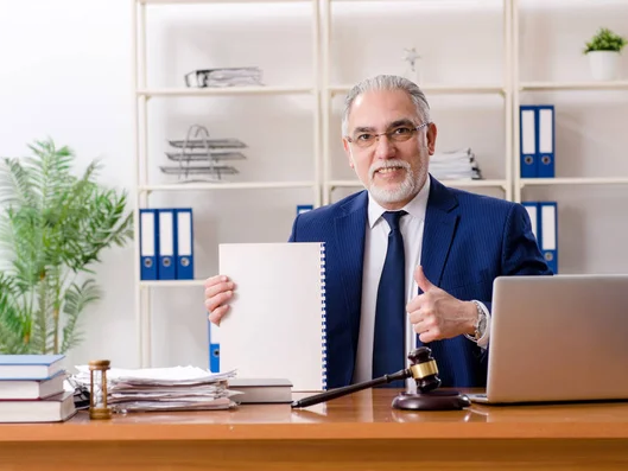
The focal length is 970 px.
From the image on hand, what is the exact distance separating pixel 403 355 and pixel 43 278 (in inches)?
92.0

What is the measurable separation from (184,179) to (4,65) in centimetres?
109

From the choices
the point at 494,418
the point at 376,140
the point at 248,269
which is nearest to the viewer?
the point at 494,418

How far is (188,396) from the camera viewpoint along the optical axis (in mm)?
1765

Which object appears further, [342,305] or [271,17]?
[271,17]

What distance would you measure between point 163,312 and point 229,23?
139cm

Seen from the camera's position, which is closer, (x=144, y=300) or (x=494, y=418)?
(x=494, y=418)

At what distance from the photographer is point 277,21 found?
452cm

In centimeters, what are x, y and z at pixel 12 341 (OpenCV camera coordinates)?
(-132, 46, 424)

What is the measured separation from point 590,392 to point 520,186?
2.49m

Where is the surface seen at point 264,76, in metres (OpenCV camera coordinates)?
(-0.23, -0.74, 4.52)

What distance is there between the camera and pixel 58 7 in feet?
15.0

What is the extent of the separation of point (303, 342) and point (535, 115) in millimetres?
2368

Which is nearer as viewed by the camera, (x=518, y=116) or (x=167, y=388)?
(x=167, y=388)

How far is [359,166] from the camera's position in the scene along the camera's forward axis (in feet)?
8.62

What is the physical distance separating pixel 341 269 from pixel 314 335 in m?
0.44

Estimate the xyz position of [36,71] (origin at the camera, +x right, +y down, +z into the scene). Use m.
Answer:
(-1.31, -0.77, 4.57)

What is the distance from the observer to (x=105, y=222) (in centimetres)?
435

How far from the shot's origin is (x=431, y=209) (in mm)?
2597

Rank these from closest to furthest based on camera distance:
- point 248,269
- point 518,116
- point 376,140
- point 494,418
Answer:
point 494,418 < point 248,269 < point 376,140 < point 518,116

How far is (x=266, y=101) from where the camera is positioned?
4.53 m

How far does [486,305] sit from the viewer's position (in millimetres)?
2155

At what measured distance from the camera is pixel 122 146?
4548mm
